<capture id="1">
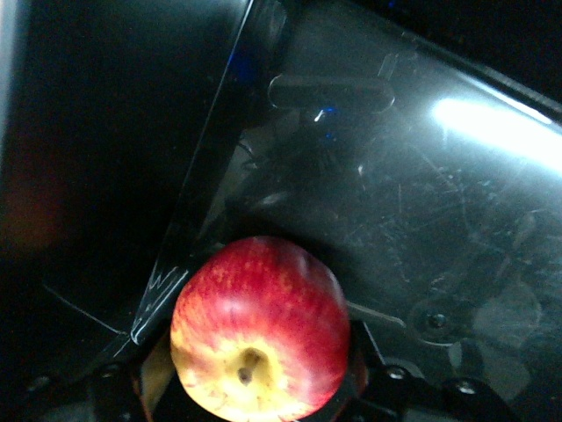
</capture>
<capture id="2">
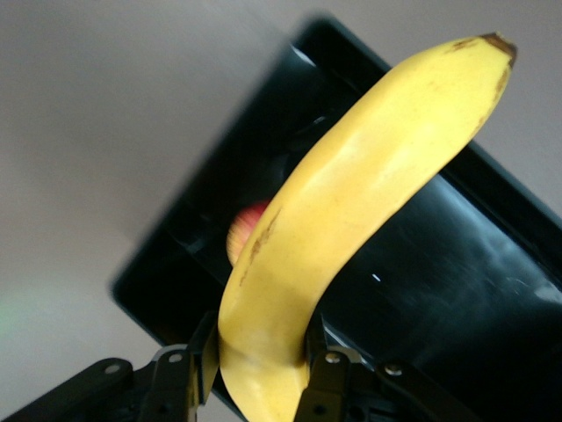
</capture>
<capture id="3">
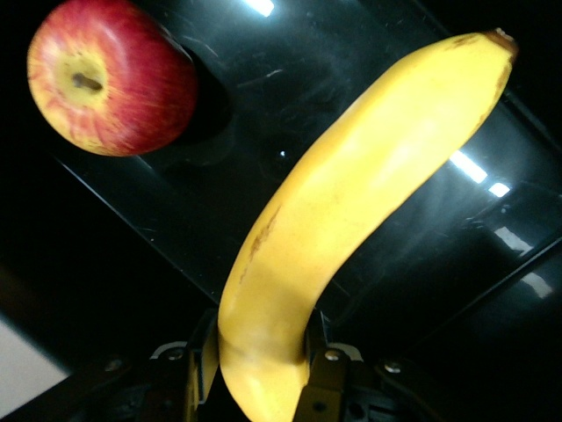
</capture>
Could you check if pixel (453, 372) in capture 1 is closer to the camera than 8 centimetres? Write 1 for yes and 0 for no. 0
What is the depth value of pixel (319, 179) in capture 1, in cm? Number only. 15.8
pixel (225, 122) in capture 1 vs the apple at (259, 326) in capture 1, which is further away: pixel (225, 122) in capture 1
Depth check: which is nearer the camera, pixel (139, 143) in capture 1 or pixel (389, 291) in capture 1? pixel (139, 143) in capture 1
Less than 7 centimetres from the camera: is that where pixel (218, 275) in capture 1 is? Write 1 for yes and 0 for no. 0
